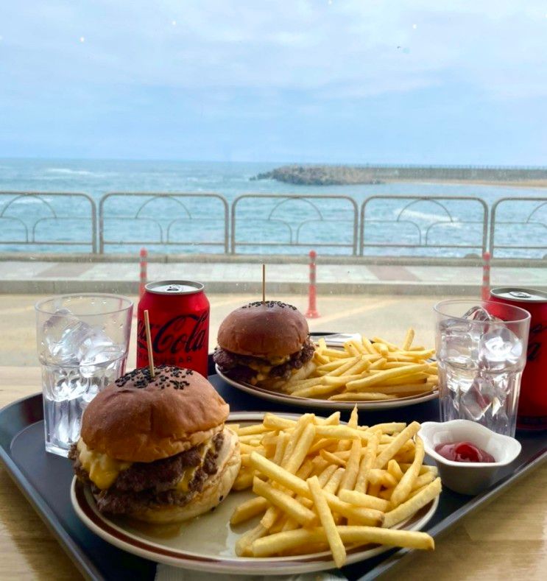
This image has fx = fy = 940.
max dimension of the white ceramic plate at (212, 535) (inches) ... 8.8
true length of the drinking glass at (78, 356) (inches) ... 5.3
gripper opening for the small white ketchup bowl (inches) ... 2.7
the pile of french fries at (330, 486) real width (inches) ... 5.5
the drinking glass at (78, 356) width, estimated (inches) ... 2.9
the red coca-cola can at (174, 325) width estimate (inches) ... 2.5
